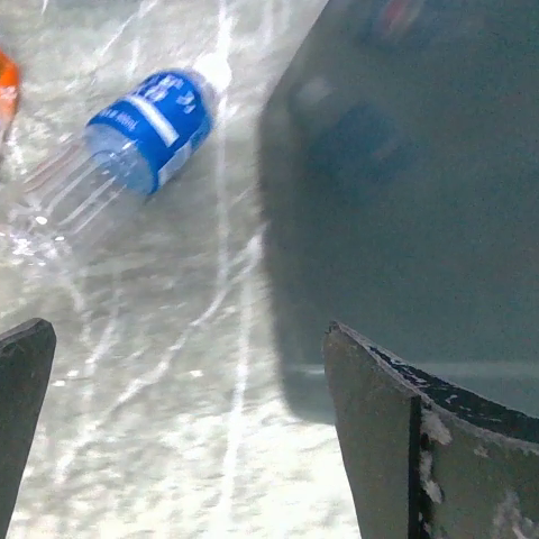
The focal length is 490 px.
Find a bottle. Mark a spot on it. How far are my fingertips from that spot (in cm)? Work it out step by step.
Where the fingertips would meet: at (186, 329), depth ≈ 14.9 cm
Bottle: at (54, 213), depth ≈ 33.9 cm
Forward = object depth - fingertip depth = 33.9 - 14.9 = 19.0 cm
Right of the fingertips ≈ -10.0 cm
Down from the fingertips ≈ -5.9 cm
Straight-line distance = √(forward² + right² + down²) = √(19.0² + (-10.0)² + (-5.9)²) = 22.3 cm
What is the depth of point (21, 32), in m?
0.363
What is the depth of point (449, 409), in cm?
8.1
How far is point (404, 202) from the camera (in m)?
0.218
